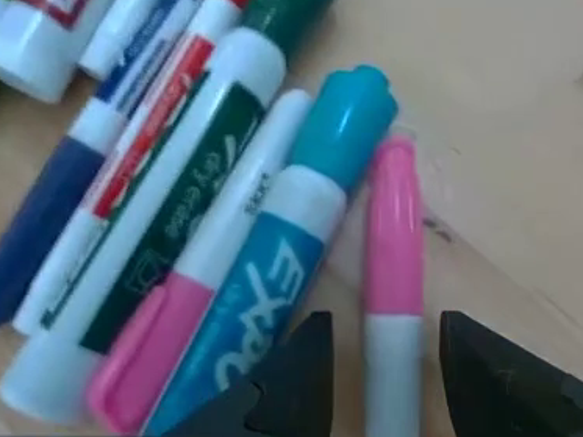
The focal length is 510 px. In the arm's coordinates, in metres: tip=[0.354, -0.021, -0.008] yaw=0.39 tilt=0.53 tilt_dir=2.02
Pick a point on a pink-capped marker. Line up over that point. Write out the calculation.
Pink-capped marker: at (393, 286)
Going straight down, the gripper lands at: (387, 326)
Error right in the image ≈ 0.001 m
Error up in the image ≈ 0.008 m
Image right, in the arm's axes = (cos(yaw), sin(yaw)) = (cos(0.39), sin(0.39)) = (0.925, 0.380)
Image up, in the arm's axes = (-sin(yaw), cos(yaw)) = (-0.380, 0.925)
Move = error right × image right + error up × image up = 0.001 × (0.925, 0.380) + 0.008 × (-0.380, 0.925) = (-0.002, 0.008) m
New position = tip + move = (0.354, -0.021) + (-0.002, 0.008) = (0.352, -0.013) m
Length of the move = √((-0.002)² + 0.008²) = 0.008 m
Lined up before the move (within 0.02 m)? 0.008 < 0.02, so yes
